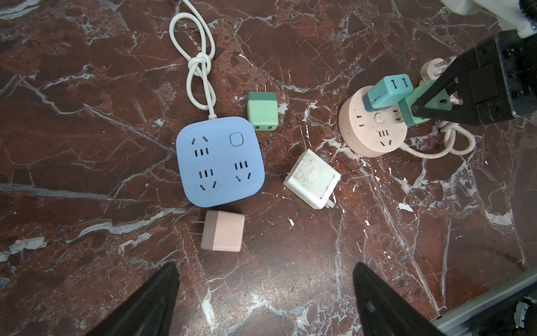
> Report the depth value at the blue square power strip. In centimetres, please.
22.8 cm
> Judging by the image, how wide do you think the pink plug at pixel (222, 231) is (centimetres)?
4.6 cm
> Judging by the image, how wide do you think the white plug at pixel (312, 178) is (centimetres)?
6.0 cm
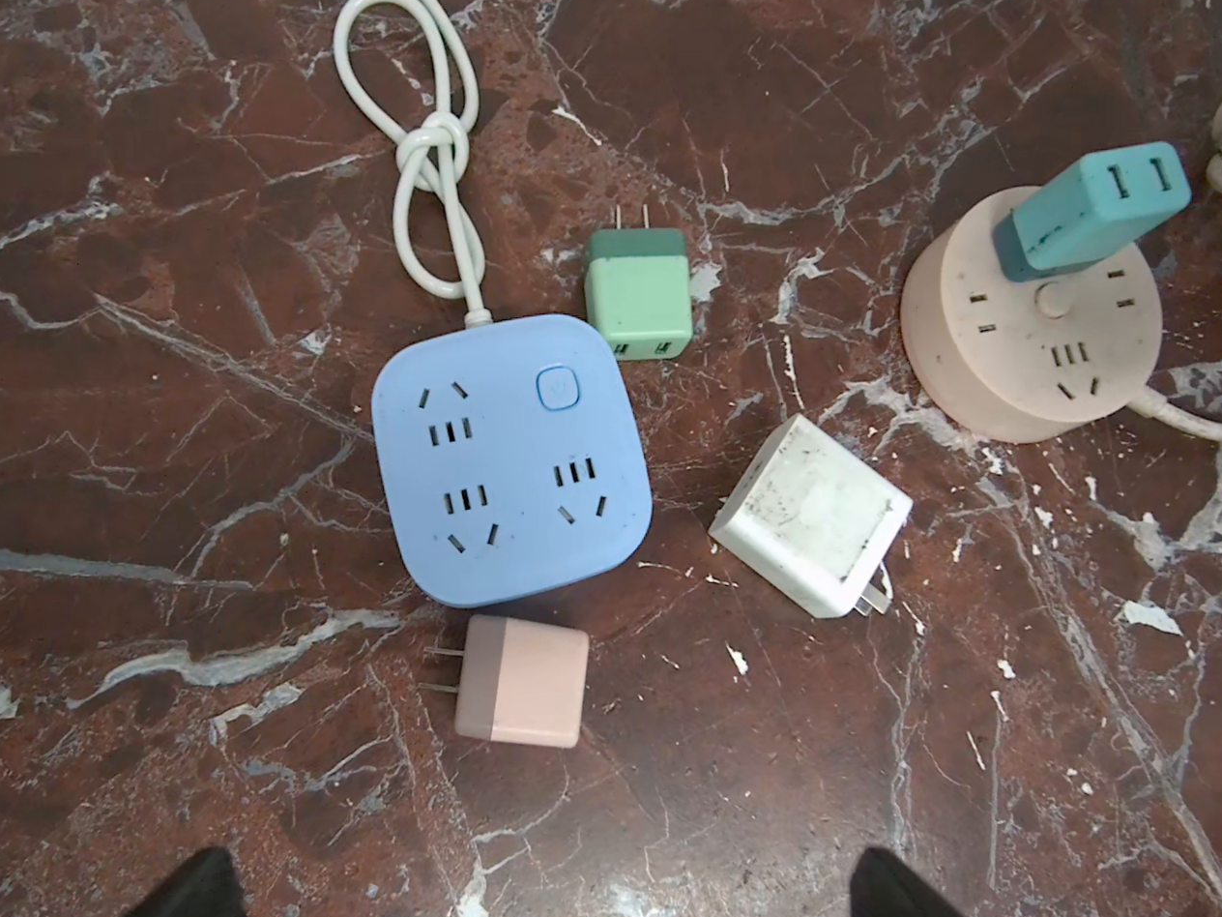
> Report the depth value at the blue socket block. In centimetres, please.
24.6 cm
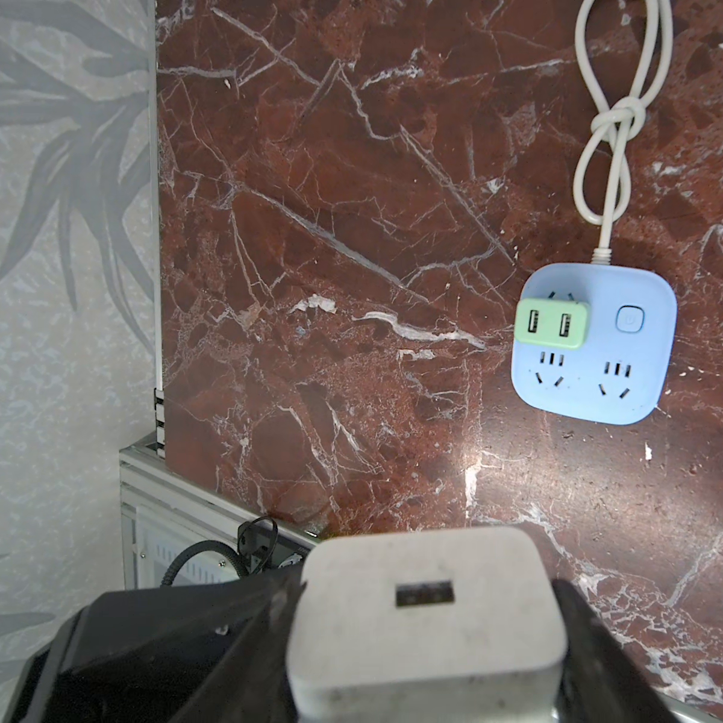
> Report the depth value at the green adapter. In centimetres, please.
23.8 cm
